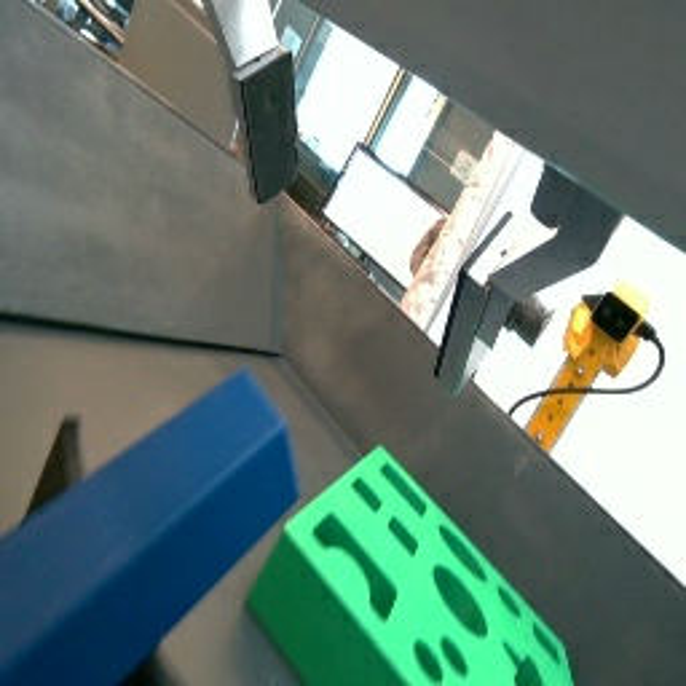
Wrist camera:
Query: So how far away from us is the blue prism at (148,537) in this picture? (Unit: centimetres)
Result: 12 centimetres
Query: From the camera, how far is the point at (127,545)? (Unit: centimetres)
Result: 12 centimetres
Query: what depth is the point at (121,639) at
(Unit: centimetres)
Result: 12 centimetres
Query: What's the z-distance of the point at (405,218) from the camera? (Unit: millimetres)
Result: 1704 millimetres
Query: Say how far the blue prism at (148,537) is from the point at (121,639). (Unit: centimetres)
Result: 2 centimetres
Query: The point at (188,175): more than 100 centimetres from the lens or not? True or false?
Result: false
